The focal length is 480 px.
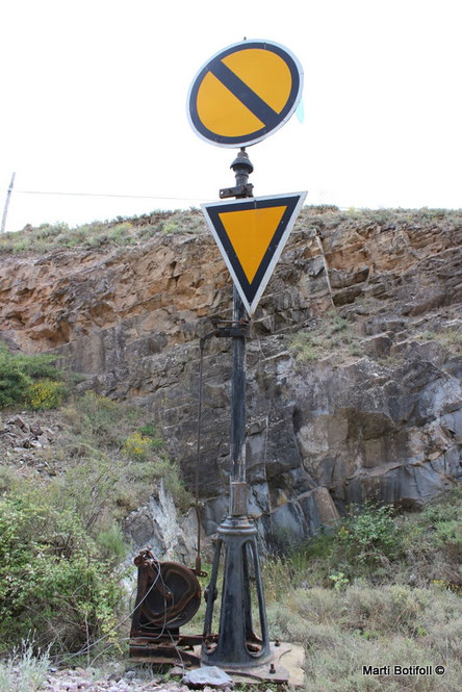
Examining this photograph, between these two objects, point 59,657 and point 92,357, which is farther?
point 92,357

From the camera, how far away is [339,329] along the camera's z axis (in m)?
11.2

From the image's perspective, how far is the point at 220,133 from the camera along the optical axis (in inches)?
143

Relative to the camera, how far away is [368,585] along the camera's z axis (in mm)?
6637

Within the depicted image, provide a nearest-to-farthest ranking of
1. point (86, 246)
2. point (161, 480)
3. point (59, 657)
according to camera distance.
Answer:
point (59, 657)
point (161, 480)
point (86, 246)

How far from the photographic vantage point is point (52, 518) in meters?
4.74

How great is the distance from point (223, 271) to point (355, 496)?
22.9ft

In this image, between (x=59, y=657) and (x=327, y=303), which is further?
(x=327, y=303)

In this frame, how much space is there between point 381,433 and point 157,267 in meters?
7.93

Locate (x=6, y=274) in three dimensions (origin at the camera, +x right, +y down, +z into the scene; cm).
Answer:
(-727, -233, 1545)

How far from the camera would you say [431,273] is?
11359mm

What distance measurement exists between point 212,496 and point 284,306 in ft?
16.5

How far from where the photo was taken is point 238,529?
3.42 m

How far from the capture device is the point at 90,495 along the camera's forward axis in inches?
243

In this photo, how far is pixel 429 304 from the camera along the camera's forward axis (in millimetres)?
10977

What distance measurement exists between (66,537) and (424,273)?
998 cm

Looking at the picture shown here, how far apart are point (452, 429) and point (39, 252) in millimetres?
13690

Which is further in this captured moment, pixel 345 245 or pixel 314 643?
pixel 345 245

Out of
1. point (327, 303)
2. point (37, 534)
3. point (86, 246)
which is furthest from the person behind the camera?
point (86, 246)

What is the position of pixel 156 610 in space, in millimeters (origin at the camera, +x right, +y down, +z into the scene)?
(-601, 2135, 3850)

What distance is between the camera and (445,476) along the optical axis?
8461 millimetres

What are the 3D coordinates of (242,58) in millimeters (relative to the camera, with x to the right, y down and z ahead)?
(90, -2159, 3582)

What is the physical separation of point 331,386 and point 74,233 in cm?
1132
